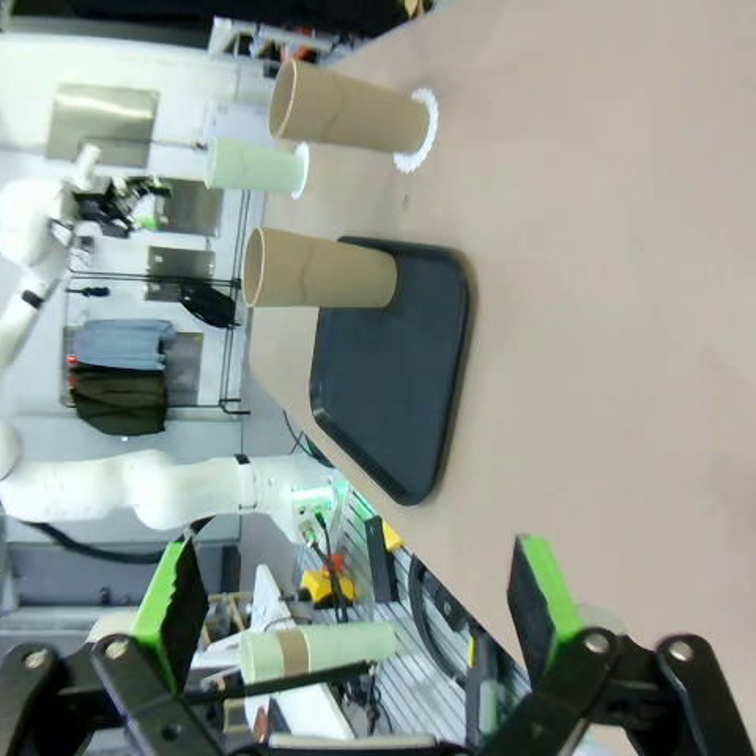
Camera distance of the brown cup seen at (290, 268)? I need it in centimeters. About 55.9 cm.
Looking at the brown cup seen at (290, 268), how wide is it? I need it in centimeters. About 7.0 cm.
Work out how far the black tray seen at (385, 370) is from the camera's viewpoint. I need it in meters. About 0.645 m.
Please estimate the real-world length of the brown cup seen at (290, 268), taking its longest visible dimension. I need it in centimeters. About 16.7 cm.
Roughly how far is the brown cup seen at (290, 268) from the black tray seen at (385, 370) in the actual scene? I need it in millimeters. About 165 mm.
